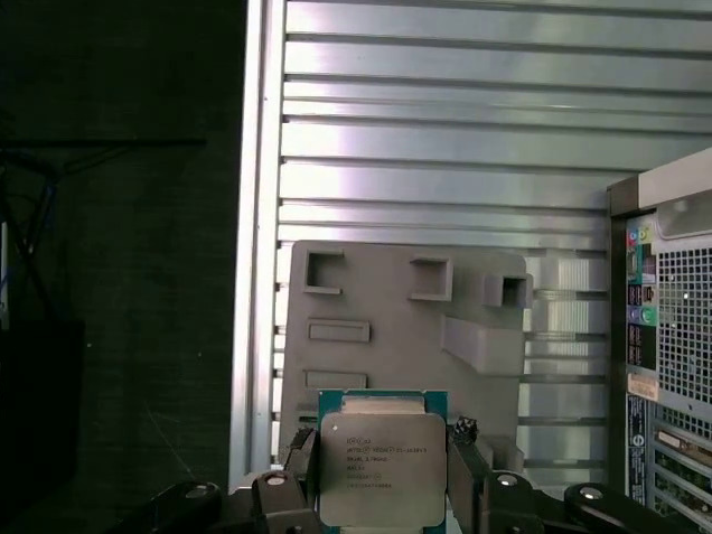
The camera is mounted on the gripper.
how about pixel (x=600, y=386), is it farther than 80 cm from the camera no
Does pixel (x=427, y=355) appear closer to the camera than the small flat silver-topped square cpu located at (x=383, y=475) in this picture? no
What depth does the camera see pixel (x=130, y=305) at, in centimeters? No need to be exact. Digits only. 123
